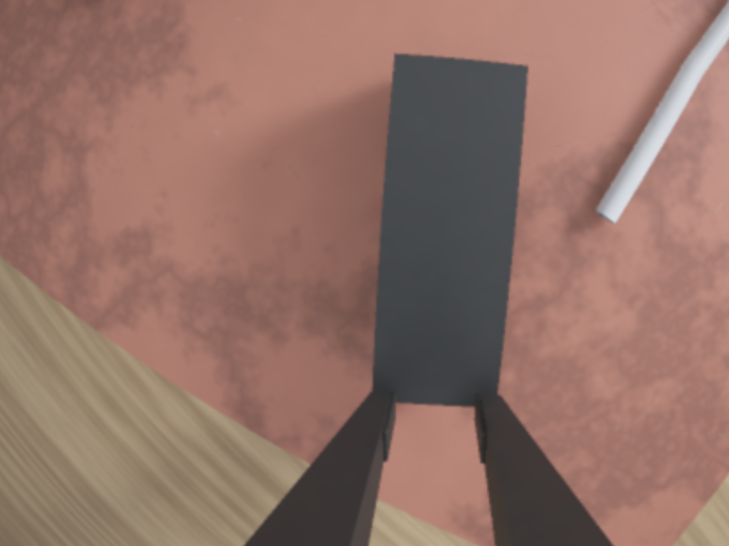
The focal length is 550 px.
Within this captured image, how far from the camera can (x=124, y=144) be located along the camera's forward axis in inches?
6.34

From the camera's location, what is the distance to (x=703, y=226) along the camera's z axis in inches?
5.80

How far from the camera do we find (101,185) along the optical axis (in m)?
0.164

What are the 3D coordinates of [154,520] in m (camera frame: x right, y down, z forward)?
(-0.081, 0.091, 0.184)

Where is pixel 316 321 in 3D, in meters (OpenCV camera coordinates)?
(-0.015, 0.014, 0.164)

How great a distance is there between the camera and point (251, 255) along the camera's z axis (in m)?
0.163

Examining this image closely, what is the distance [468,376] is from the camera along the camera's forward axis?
13.1 cm

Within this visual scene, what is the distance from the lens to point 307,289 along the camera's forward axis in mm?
163

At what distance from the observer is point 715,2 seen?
13.4 centimetres

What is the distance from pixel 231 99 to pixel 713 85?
14.7 cm

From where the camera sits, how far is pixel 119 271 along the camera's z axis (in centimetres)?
16.8
